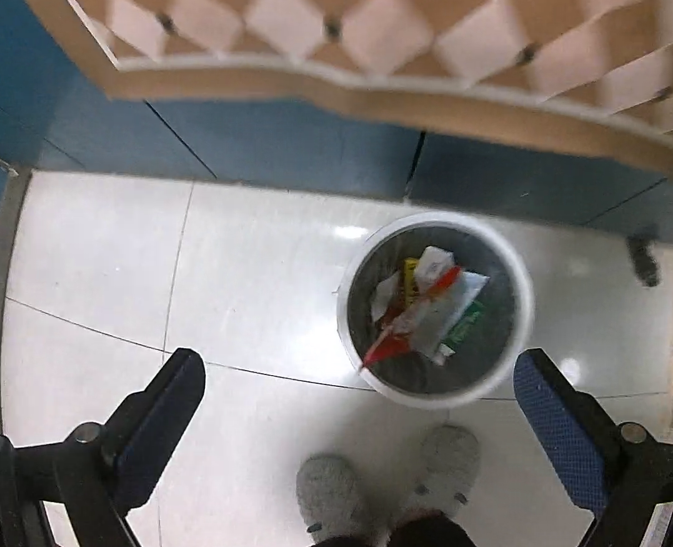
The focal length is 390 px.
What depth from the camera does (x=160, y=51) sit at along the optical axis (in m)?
0.243

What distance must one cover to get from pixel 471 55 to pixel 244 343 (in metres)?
0.649

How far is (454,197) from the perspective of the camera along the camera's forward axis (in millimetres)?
622

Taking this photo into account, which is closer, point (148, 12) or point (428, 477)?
point (148, 12)

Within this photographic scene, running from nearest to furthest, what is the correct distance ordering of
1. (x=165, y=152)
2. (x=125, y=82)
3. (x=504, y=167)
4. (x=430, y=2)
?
(x=430, y=2), (x=125, y=82), (x=504, y=167), (x=165, y=152)

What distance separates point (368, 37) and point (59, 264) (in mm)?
948

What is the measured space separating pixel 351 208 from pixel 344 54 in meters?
0.515

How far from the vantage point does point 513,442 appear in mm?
659

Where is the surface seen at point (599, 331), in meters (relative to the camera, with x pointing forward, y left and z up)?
(0.670, -0.553, -0.136)

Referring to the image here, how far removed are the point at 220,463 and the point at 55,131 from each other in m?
0.713

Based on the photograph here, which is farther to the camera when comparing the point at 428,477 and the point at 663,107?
the point at 428,477

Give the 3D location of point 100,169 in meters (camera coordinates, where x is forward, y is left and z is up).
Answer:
(0.760, 0.563, 0.231)

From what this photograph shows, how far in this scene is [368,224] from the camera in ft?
2.417

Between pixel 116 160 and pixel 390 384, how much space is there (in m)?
0.667

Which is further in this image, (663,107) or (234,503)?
(234,503)

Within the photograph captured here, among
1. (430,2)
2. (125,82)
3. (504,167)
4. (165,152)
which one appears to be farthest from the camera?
(165,152)

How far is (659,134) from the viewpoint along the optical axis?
219 millimetres

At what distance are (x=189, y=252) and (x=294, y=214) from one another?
23.8cm

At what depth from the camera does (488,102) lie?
25.0cm

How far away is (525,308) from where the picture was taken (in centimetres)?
45.0

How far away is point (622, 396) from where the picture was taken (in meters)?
0.648

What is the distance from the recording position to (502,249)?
1.528ft

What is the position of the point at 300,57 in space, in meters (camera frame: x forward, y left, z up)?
(0.239, 0.027, 0.150)
